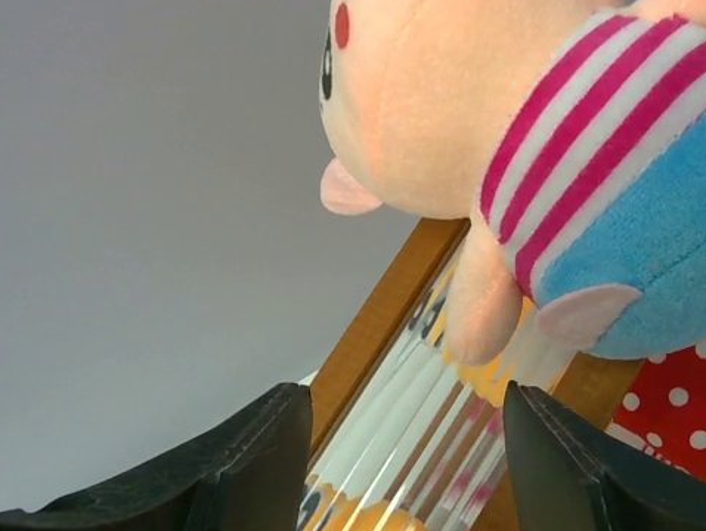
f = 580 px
Prompt: Moving the peach-faced stuffed toy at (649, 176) away from the photo's centre by pushing: which side is the pusher on, left or right?
Response: left

Prompt: Going to the peach-faced stuffed toy and then back again, does the gripper move rightward first, in the camera's view?
Response: yes

Prompt: Say the striped shirt at (632, 80) is blown leftward. Does it drift toward the middle or the edge of the image?
Response: the middle

